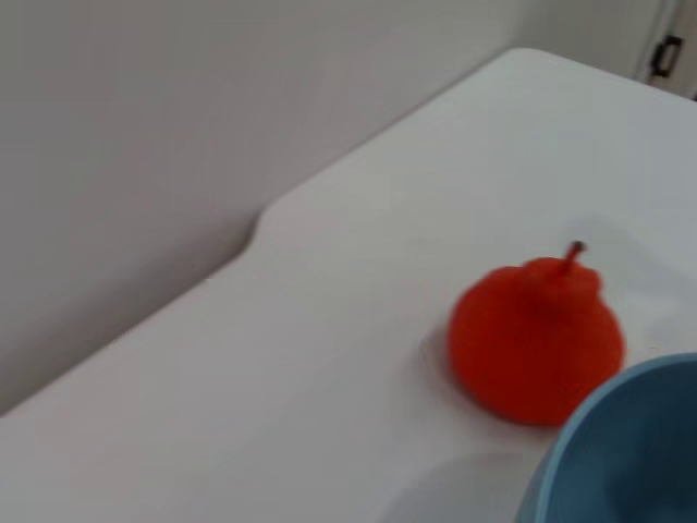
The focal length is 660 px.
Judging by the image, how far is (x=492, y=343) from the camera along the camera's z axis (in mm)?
317

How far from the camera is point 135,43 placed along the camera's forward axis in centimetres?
30.6

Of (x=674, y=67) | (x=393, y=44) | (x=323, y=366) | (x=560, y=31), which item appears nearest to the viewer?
(x=323, y=366)

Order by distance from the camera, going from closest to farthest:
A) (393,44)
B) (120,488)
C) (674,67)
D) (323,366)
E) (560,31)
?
(120,488)
(323,366)
(393,44)
(560,31)
(674,67)

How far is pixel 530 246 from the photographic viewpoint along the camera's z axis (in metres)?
0.436

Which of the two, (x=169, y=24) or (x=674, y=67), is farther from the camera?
(x=674, y=67)

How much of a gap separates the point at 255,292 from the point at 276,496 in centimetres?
13.2

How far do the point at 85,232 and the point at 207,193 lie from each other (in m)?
0.083

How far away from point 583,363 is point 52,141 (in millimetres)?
258

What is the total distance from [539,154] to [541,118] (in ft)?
0.196

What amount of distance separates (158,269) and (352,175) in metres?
0.165

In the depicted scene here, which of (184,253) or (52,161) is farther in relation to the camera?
(184,253)

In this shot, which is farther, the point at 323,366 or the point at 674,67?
the point at 674,67

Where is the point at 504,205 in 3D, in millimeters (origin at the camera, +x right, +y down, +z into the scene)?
(115, -42, 470)

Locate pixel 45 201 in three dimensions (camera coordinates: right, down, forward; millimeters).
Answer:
(-136, -29, 308)

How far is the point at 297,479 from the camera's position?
29.9 centimetres

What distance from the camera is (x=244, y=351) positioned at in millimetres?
356

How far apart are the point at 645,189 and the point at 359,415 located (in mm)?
302

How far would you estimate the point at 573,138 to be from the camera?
0.545 metres

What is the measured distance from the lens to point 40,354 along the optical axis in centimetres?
35.2

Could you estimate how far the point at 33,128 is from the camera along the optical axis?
285 mm

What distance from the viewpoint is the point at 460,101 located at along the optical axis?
587mm

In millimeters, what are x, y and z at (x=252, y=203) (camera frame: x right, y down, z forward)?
(-59, -41, 440)
